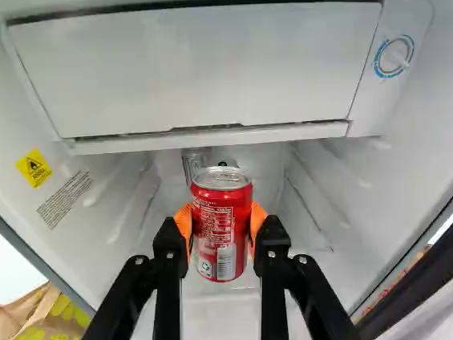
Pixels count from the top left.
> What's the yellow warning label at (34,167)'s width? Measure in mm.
approximately 26 millimeters
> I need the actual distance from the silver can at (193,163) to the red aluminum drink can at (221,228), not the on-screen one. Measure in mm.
approximately 280 millimeters
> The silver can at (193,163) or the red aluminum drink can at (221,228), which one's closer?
the red aluminum drink can
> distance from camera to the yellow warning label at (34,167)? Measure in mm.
approximately 189 millimeters
